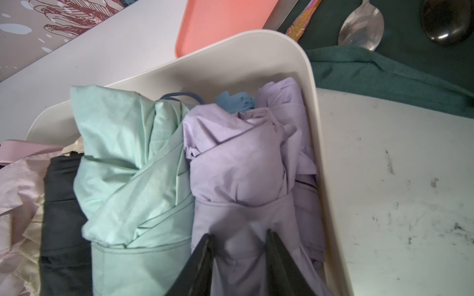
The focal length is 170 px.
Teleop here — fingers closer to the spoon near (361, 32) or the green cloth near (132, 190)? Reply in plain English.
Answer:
The nearer one: the green cloth.
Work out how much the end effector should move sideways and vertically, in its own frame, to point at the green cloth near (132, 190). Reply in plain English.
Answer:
Go 5.7 cm to the left and 2.8 cm up.
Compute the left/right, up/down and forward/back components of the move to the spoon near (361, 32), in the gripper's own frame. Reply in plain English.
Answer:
In the end effector's own frame, reaching the spoon near (361, 32) takes a move of 12.5 cm to the right, 11.0 cm up and 13.9 cm forward.
